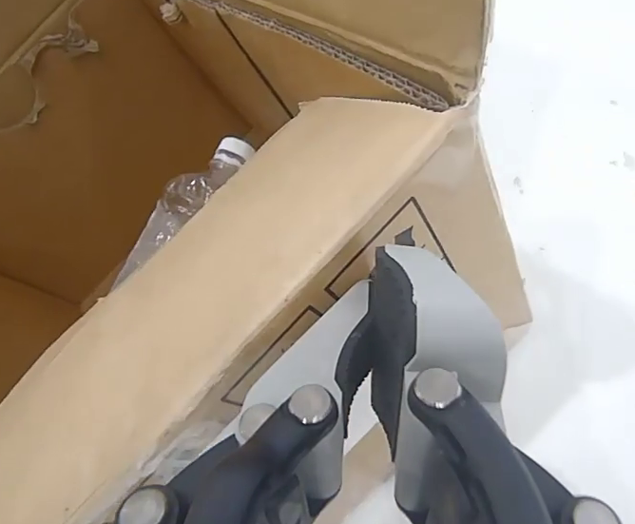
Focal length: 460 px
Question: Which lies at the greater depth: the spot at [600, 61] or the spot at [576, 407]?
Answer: The spot at [600, 61].

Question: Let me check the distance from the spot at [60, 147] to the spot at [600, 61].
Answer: approx 35.3 cm

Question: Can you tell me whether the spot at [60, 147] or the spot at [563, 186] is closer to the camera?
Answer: Pretty sure it's the spot at [563, 186].

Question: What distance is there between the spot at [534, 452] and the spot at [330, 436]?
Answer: Close to 16.4 cm.

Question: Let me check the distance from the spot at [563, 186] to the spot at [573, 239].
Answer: 3.6 cm

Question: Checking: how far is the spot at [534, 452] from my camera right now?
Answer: Roughly 20.1 cm from the viewpoint.

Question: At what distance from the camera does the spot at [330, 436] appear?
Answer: Looks like 8.4 cm.

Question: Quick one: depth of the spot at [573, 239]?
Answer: 23.6 cm, roughly.

